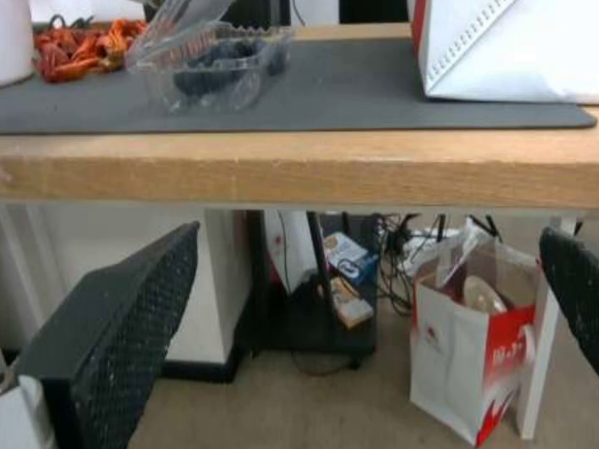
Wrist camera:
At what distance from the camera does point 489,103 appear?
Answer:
29.7 cm.
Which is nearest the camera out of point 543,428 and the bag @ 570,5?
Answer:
The bag @ 570,5.
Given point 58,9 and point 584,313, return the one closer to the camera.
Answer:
Point 584,313.
